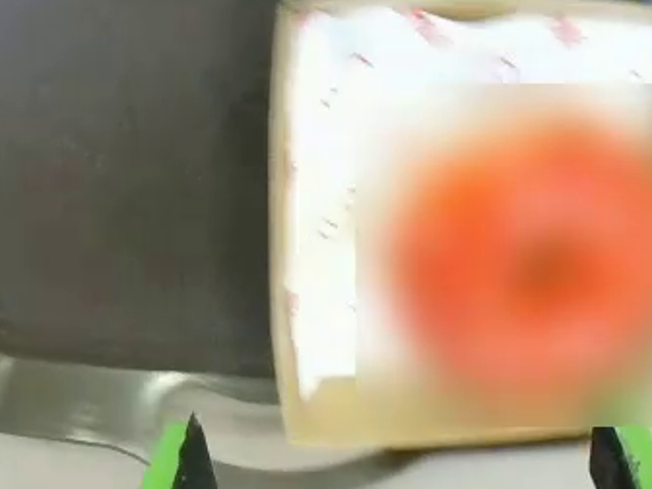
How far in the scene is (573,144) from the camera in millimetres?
188

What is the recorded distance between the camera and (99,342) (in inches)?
9.96

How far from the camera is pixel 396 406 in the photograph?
0.743 ft

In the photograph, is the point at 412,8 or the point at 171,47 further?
the point at 171,47

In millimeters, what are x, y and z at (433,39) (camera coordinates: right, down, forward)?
(28, -54, 179)

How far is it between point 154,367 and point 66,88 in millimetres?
107

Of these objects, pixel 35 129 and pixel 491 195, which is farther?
pixel 35 129

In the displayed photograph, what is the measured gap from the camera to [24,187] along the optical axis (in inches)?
8.87

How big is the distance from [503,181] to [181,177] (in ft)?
0.334

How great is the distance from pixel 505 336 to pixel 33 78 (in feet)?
0.561

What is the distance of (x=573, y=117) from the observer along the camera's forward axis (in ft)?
0.607

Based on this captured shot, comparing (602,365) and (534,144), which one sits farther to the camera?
(602,365)

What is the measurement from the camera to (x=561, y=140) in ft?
0.615

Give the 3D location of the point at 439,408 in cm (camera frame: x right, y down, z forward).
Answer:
(3.7, 5.5, 22.9)

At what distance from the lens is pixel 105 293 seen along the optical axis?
24.4 centimetres

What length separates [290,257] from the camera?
201 millimetres

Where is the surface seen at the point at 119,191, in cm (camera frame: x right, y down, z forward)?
(-6.9, -1.7, 22.6)

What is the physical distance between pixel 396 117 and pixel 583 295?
8.2cm

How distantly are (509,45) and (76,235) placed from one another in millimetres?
154

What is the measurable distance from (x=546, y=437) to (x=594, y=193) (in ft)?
0.352

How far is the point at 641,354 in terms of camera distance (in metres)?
0.223

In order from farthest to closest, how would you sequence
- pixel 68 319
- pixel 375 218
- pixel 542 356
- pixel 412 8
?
pixel 68 319 > pixel 542 356 > pixel 375 218 > pixel 412 8

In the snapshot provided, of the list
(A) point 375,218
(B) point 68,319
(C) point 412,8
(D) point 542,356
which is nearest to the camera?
(C) point 412,8
